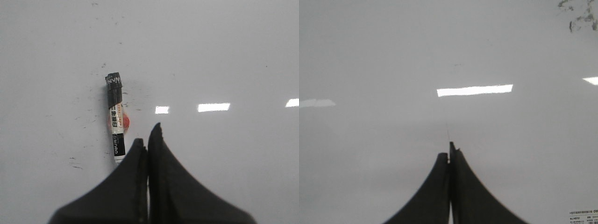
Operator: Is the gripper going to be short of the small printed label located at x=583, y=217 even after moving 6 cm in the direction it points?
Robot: yep
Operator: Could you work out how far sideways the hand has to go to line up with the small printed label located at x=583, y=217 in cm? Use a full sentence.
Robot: Laterally, the small printed label located at x=583, y=217 lies away from the gripper tips by 17.4 cm to the right.
